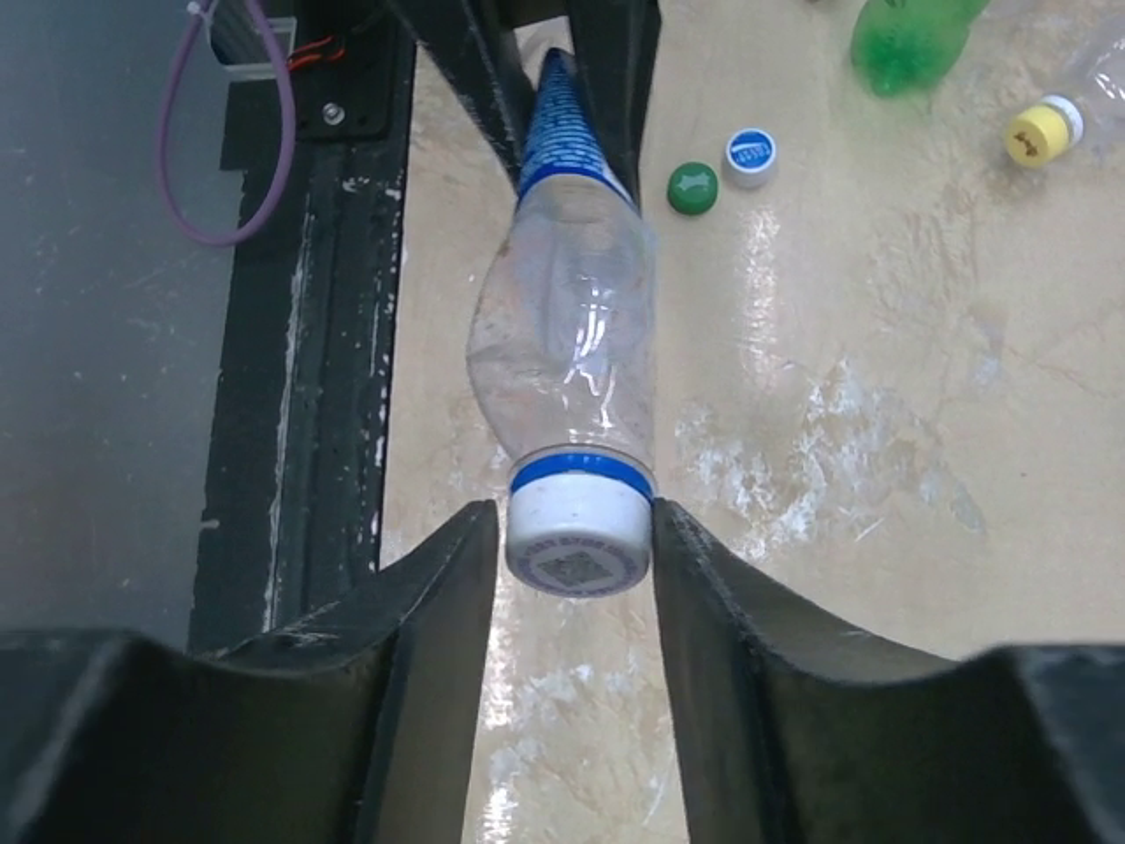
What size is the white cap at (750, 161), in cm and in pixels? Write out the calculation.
Real span ≈ 3.3 cm
Opposite edges: (750, 129), (750, 187)
Apparent span = 187 - 129 = 58 px
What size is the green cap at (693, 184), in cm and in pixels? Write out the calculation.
Real span ≈ 3.0 cm
Opposite edges: (693, 162), (693, 215)
Apparent span = 215 - 162 = 53 px
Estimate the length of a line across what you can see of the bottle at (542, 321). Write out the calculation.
Real span ≈ 4.5 cm
Opposite edges: (473, 321), (653, 323)
Apparent span = sqrt((653 - 473)^2 + (323 - 321)^2) = 180 px
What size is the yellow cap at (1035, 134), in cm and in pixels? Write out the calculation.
Real span ≈ 2.8 cm
Opposite edges: (1023, 115), (1052, 159)
Apparent span = sqrt((1052 - 1023)^2 + (159 - 115)^2) = 53 px
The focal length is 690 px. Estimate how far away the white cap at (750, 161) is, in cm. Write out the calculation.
Depth = focal length * real span / apparent span = 690 * 3.3 / 58 = 39.3 cm
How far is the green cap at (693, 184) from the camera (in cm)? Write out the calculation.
Depth = focal length * real span / apparent span = 690 * 3.0 / 53 = 39.1 cm
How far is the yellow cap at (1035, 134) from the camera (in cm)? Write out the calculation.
Depth = focal length * real span / apparent span = 690 * 2.8 / 53 = 36.5 cm
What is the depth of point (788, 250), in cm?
40.6
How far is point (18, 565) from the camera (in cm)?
42.6
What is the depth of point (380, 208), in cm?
44.1
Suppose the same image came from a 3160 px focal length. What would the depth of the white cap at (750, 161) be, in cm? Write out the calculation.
Depth = focal length * real span / apparent span = 3160 * 3.3 / 58 = 179.8 cm
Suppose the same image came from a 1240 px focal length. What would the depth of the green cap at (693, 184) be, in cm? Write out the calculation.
Depth = focal length * real span / apparent span = 1240 * 3.0 / 53 = 70.2 cm
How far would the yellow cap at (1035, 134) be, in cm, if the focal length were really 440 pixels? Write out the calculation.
Depth = focal length * real span / apparent span = 440 * 2.8 / 53 = 23.2 cm
